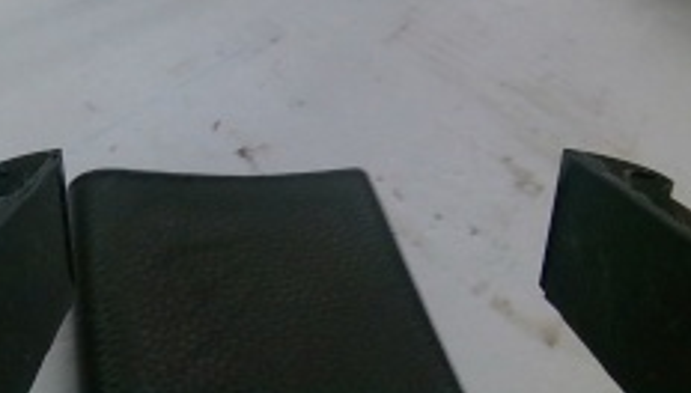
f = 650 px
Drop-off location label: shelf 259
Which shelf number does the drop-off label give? The drop-off label gives shelf 259.
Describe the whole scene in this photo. A dark, flat object with a leather-like grained texture lies on a pale surface marked with brownish smudges and specks. Two dark gripper fingers reach in from the left and right edges, with the object between them and closer to the left one.
Of the wallet @ (260,346) and the surface at (344,72), which sits deeper in the scene? Answer in a sentence. The surface at (344,72) is further.
Under 7 inches from the camera, the surface at (111,16)? No
Give me the depth of the surface at (78,278). Tell me briefly. Close to 6.2 inches.
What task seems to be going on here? Grasping a dark, leather-like item
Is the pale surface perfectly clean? No, it has marks on it.
